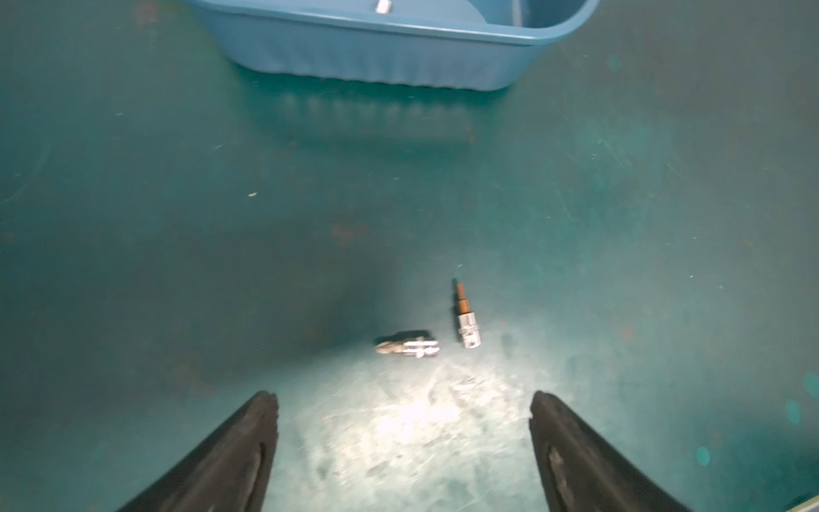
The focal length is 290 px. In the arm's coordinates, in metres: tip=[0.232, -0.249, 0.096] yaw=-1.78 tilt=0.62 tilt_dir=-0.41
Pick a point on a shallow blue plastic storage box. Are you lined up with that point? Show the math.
Shallow blue plastic storage box: at (439, 43)
Going straight down, the gripper lands at: (387, 356)
Offset right in the image ~ 0.023 m
Offset up in the image ~ 0.156 m
Image right, in the arm's axes = (cos(yaw), sin(yaw)) = (cos(-1.78), sin(-1.78)) = (-0.208, -0.978)
Image up, in the arm's axes = (-sin(yaw), cos(yaw)) = (0.978, -0.208)
Move = offset right * image right + offset up * image up = 0.023 * (-0.208, -0.978) + 0.156 * (0.978, -0.208) = (0.148, -0.055) m
Target = tip + move = (0.232, -0.249) + (0.148, -0.055) = (0.380, -0.304) m
Length of the move = sqrt(0.148**2 + (-0.055)**2) = 0.158 m
Lined up (within 0.02 m)? 0.158 >= 0.02, so no
